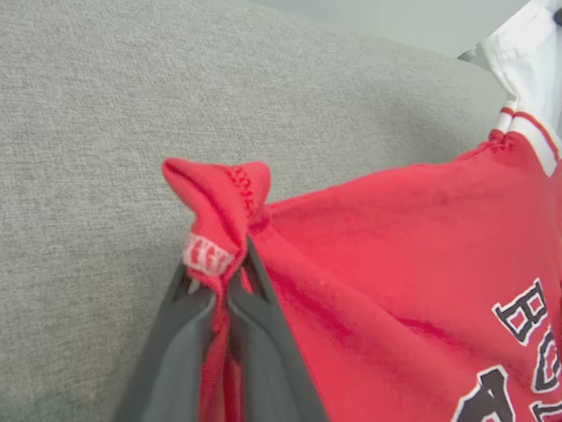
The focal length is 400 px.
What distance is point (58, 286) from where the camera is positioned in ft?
0.385

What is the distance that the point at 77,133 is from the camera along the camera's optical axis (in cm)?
14.7

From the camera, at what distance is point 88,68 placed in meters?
0.167

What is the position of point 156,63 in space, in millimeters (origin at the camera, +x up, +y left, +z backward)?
(75, 62, -195)

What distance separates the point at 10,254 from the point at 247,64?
0.178m

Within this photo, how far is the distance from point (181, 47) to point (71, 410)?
185mm

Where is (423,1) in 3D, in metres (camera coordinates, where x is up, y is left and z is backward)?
(0.399, -0.267, -0.813)

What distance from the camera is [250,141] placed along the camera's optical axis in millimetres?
205

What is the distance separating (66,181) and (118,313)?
5.2 cm

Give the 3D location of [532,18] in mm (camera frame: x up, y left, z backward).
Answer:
(128, -165, -292)

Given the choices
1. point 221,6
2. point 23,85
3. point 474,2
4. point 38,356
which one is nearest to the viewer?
point 38,356

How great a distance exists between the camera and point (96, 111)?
0.517ft

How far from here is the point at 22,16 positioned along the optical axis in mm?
160

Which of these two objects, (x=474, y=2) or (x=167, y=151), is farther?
(x=474, y=2)

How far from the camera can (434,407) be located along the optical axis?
0.176 meters

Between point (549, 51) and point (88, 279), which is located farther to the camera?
point (549, 51)

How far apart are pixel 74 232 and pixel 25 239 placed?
1.6cm

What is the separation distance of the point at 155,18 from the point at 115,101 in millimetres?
78

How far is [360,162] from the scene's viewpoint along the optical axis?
25.6 cm

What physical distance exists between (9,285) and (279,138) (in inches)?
5.97

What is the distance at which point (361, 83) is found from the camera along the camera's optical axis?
1.055 feet

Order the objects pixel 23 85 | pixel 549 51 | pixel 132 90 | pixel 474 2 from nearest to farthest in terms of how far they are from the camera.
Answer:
pixel 23 85
pixel 132 90
pixel 549 51
pixel 474 2
